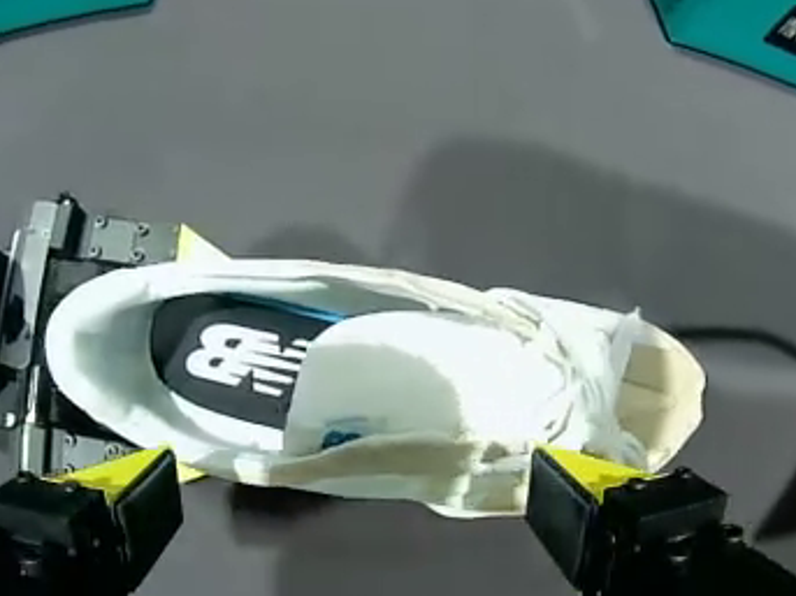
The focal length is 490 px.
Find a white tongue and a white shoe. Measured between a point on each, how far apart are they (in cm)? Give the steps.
White tongue: at (386, 372), depth ~ 14.9 cm
White shoe: at (314, 376), depth ~ 14.5 cm
Difference in the image plane ~ 2.2 cm
Depth difference = 14.9 - 14.5 = 0.4 cm
Distance = sqrt(difference in the image plane**2 + depth difference**2) = sqrt(2.2**2 + 0.4**2) = 2.2 cm
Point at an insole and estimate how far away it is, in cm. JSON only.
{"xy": [228, 353], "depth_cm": 20.9}
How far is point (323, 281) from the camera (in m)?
0.17
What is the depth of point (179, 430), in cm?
17.4
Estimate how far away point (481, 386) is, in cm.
15.5
